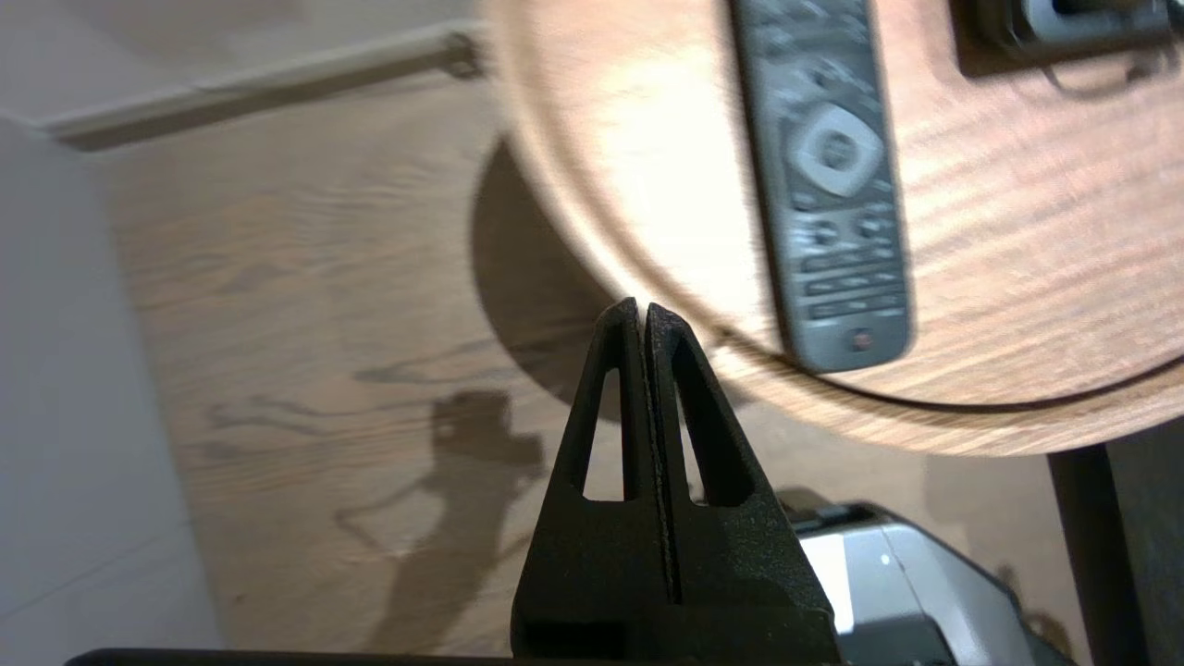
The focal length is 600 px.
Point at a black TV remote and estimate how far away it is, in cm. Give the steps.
Pixel: (816, 112)
Endpoints: (758, 190), (892, 169)
Apparent size = sqrt((892 - 758)^2 + (190 - 169)^2) = 136 px
Actual size: about 5.2 cm
Distance = focal length * actual size / apparent size = 600 * 5.2 / 136 = 22.9 cm
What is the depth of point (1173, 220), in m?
0.257
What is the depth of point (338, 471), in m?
0.858
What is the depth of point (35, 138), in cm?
76.6
